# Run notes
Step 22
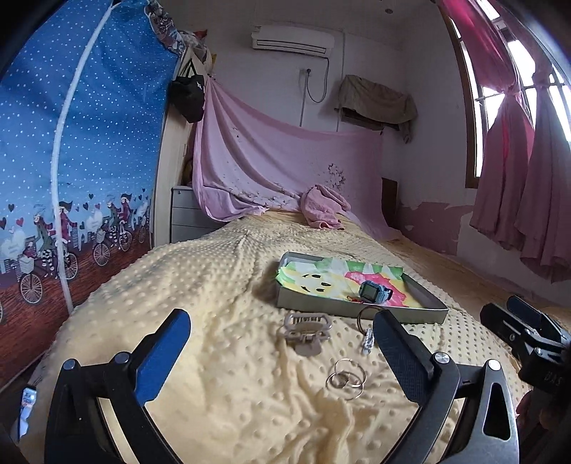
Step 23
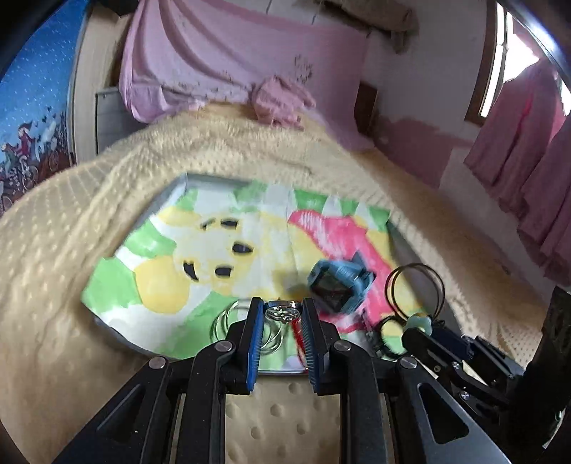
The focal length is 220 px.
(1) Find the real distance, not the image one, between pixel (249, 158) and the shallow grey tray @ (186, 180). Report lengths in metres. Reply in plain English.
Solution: The distance is about 0.23m.
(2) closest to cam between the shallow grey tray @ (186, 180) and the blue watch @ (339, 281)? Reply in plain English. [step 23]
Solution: The blue watch is closer to the camera.
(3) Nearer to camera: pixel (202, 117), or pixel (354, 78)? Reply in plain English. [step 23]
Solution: Looks like pixel (202, 117).
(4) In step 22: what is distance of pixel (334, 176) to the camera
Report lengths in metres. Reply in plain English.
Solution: About 1.82m.
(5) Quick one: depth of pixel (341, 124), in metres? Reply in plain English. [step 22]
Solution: Its depth is about 1.77m.
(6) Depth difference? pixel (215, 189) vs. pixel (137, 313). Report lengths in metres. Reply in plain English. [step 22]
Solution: It's 1.26m farther away.
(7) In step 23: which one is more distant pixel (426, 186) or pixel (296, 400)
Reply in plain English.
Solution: Pixel (426, 186) is further.
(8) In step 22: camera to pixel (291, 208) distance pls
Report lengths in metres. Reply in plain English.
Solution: It's roughly 1.51m from the lens.
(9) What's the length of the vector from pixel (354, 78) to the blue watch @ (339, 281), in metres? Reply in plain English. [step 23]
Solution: Roughly 1.77m.
